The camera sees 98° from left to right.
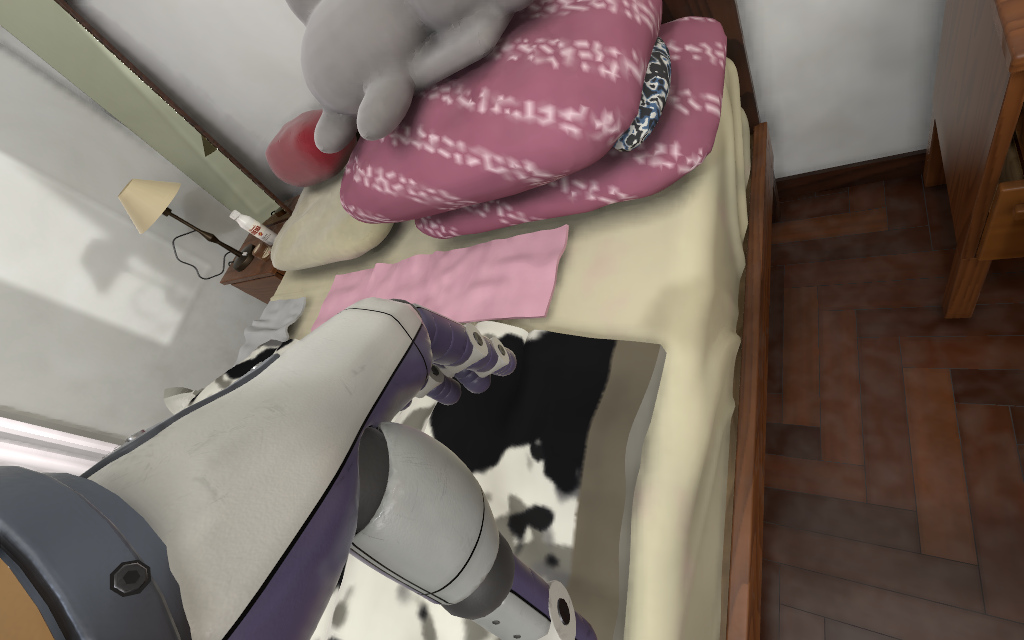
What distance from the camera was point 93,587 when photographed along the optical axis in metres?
0.049

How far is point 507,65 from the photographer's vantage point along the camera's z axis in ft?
2.221

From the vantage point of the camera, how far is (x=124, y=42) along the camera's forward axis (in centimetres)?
136.7

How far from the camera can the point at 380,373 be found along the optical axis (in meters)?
0.107

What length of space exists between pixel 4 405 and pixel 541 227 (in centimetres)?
192.4

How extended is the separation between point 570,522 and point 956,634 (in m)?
0.700

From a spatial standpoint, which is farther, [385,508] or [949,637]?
[949,637]

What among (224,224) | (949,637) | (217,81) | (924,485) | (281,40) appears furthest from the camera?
(224,224)

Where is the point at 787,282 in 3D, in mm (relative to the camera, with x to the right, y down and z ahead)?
(695, -95, 1121)

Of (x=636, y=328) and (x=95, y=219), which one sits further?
(x=95, y=219)

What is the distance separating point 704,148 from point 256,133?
62.22 inches

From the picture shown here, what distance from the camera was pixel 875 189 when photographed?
110.9 centimetres

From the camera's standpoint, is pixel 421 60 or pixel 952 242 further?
pixel 952 242

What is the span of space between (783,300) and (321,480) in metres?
1.254

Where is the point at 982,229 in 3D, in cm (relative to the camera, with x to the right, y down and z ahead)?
(73.2, -14.1, 69.1)

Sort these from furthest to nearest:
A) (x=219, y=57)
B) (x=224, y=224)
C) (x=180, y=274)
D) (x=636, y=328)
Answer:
(x=224, y=224) → (x=180, y=274) → (x=219, y=57) → (x=636, y=328)

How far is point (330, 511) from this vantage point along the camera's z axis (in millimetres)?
76

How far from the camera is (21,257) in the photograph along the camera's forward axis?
153.7cm

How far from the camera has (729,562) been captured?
677mm

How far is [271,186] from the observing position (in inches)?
74.70

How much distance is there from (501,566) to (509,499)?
1.710ft

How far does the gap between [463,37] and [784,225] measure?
3.198ft

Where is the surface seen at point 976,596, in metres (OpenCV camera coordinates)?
(0.749, 0.446, 0.716)
